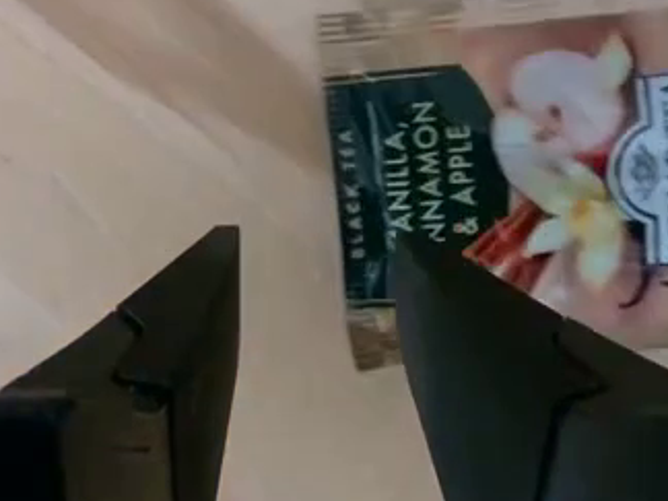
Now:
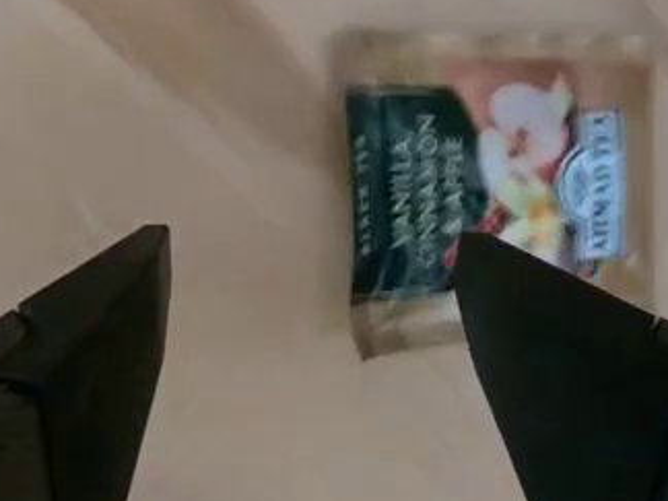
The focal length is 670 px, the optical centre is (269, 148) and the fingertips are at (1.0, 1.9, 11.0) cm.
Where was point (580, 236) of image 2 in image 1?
[649, 235]
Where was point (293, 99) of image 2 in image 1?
[282, 95]
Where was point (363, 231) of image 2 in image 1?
[354, 235]
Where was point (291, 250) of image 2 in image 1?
[288, 254]
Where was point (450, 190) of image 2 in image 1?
[458, 187]
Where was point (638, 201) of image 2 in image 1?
out of view
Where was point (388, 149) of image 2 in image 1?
[378, 144]
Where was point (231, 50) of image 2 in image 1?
[211, 52]
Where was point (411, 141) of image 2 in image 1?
[405, 133]
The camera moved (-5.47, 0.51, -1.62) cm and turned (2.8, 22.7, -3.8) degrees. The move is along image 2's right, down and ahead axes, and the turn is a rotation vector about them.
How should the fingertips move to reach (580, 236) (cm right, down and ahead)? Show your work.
Same point in image 1: (649, 235)
Lens distortion: small
Without the rotation = (649, 235) rotated by (-2.8, -22.7, 3.8) degrees = (345, 270)
Parallax in x = 345 - 580 = -235 px
Pixels from centre = 345 - 269 = 76 px
Depth = (focal length * move right - pixels from centre * move ahead) / parallax = (670 * (-5.47) - 76 * (-1.62)) / (-235) = (-3664.9 - (-123.12)) / (-235) = -3541.78 / (-235) = 15.1 cm
Right of the camera = (x - centre x) * depth / focal length = (580 - 269) * 15.1 / 670 = 7.0 cm
Down from the camera = (y - centre y) * depth / focal length = (236 - 148) * 15.1 / 670 = 2.0 cm
Offset = (right, down, depth) - fingertips = (7.0, 2.0, 15.1) - (1.0, 1.9, 11.0) = (6.0, 0.1, 4.1) cm
If I closed now, would that point be between the fingertips? no
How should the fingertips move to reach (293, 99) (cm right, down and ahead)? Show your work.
Same point in image 1: (282, 95)
Lens distortion: small
Without the rotation = (282, 95) rotated by (-2.8, -22.7, 3.8) degrees = (7, 117)
Parallax in x = 7 - 293 = -286 px
Pixels from centre = 7 - 269 = -262 px
Depth = (focal length * move right - pixels from centre * move ahead) / parallax = (670 * (-5.47) - (-262) * (-1.62)) / (-286) = (-3664.9 - 424.44) / (-286) = -4089.34 / (-286) = 14.3 cm
Right of the camera = (x - centre x) * depth / focal length = (293 - 269) * 14.3 / 670 = 0.5 cm
Down from the camera = (y - centre y) * depth / focal length = (99 - 148) * 14.3 / 670 = -1.0 cm
Offset = (right, down, depth) - fingertips = (0.5, -1.0, 14.3) - (1.0, 1.9, 11.0) = (-0.5, -2.9, 3.3) cm
If I closed now, would that point be between the fingertips? no
